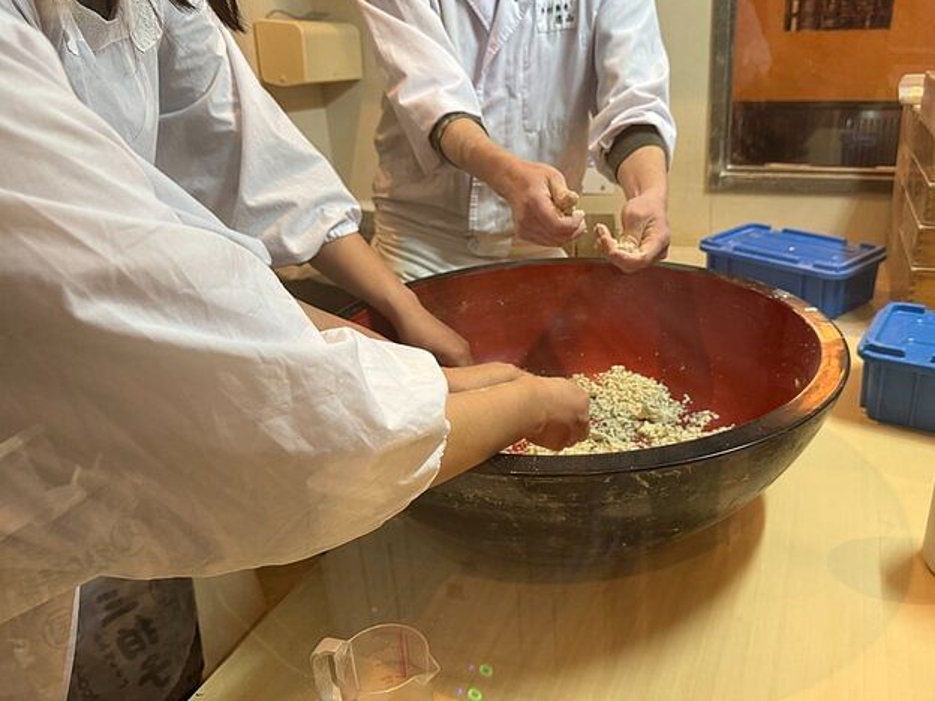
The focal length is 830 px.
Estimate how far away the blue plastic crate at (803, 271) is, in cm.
129.7
